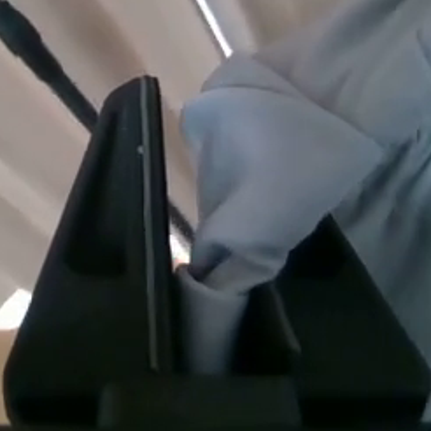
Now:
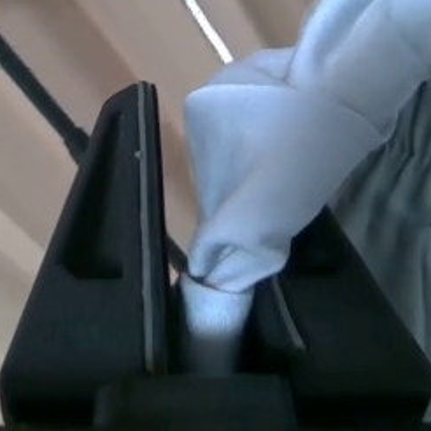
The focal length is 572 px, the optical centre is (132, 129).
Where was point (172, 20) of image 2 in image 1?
out of view
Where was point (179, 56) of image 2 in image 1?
out of view
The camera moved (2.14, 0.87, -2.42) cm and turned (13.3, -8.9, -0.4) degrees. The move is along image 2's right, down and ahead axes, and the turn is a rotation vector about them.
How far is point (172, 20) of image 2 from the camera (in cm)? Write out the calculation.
Match in image 1: out of view, so can't triangulate
Estimated depth ~ 72.5 cm
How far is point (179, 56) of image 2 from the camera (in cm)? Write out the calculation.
Match in image 1: out of view, so can't triangulate
Estimated depth ~ 76.3 cm
